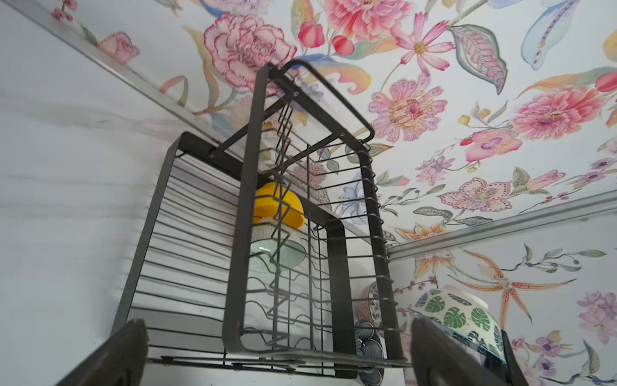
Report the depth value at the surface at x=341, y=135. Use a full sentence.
In this image, the depth of the surface at x=341, y=135 is roughly 39.9 cm.
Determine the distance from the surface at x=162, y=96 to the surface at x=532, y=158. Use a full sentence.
A string stretched from the surface at x=162, y=96 to the surface at x=532, y=158 would measure 75.7 cm.
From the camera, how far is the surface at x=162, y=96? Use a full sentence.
The camera sees the surface at x=162, y=96 at a depth of 47.2 cm.
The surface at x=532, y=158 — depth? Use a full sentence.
The surface at x=532, y=158 lies at roughly 62.9 cm from the camera.
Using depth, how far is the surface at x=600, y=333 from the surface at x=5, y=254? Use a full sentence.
The surface at x=5, y=254 lies at a distance from the surface at x=600, y=333 of about 100.6 cm.
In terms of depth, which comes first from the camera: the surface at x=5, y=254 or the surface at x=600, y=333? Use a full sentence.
Between the surface at x=5, y=254 and the surface at x=600, y=333, the one closer to the camera is the surface at x=5, y=254.
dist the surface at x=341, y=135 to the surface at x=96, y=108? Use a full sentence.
Taking depth into account, the surface at x=341, y=135 and the surface at x=96, y=108 are 35.8 cm apart.
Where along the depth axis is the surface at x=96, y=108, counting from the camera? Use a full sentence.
Judging by eye, the surface at x=96, y=108 is 36.6 cm from the camera.
